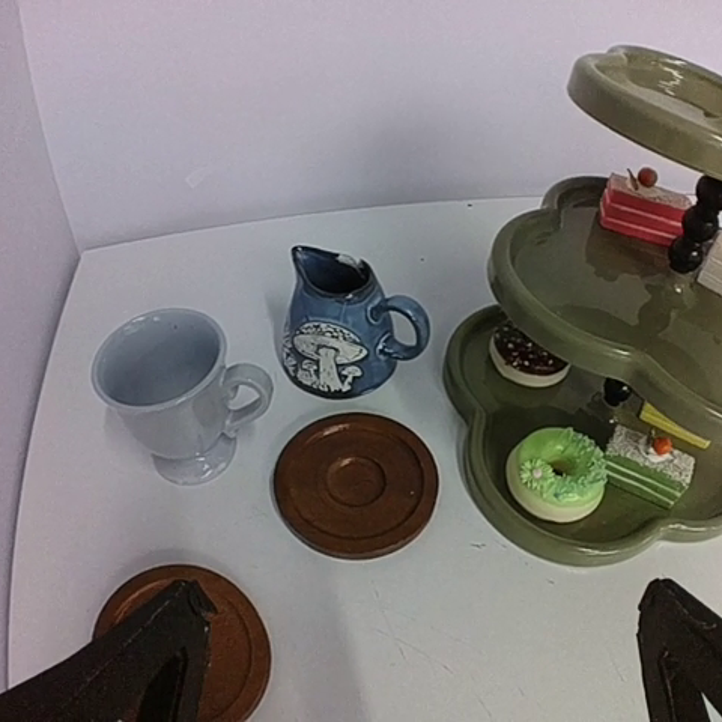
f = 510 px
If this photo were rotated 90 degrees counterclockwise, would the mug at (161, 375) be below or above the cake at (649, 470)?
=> Below
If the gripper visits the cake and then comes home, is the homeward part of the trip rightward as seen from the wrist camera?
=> No
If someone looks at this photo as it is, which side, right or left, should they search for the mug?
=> Left
